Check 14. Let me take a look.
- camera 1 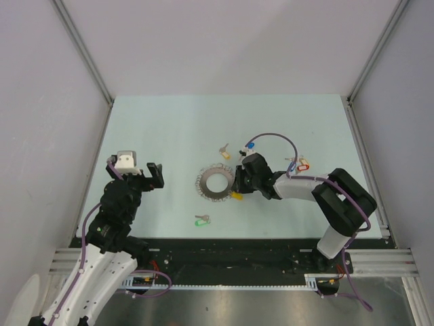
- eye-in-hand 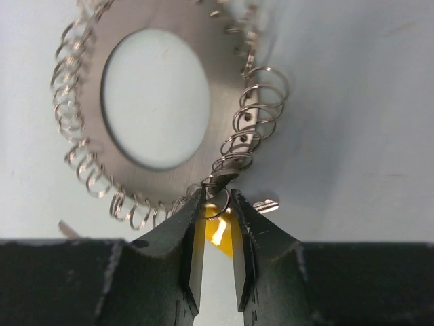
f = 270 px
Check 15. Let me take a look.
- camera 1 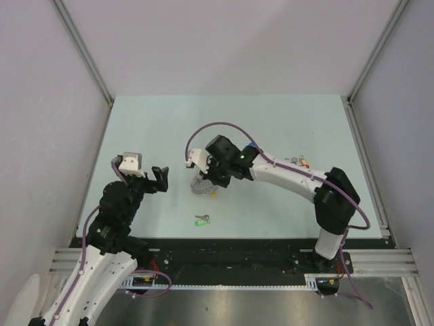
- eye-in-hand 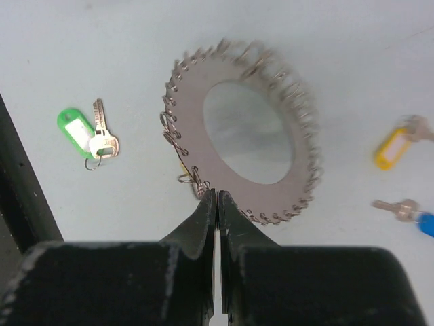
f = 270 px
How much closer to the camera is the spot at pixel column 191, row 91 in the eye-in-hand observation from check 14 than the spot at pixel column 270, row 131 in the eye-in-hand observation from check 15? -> 9.9cm
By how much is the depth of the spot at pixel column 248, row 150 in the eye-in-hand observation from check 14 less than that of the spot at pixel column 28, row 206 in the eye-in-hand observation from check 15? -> 11.4cm
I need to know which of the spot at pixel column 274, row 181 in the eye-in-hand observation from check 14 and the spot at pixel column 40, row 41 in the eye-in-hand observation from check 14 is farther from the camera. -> the spot at pixel column 40, row 41 in the eye-in-hand observation from check 14
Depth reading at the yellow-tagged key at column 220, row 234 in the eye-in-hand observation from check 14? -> 15.7cm
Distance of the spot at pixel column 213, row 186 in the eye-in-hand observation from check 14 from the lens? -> 15.8cm
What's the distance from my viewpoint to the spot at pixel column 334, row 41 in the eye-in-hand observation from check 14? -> 12.1cm
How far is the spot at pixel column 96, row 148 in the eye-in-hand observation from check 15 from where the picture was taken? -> 24.2cm
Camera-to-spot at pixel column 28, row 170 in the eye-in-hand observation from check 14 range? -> 24.9cm
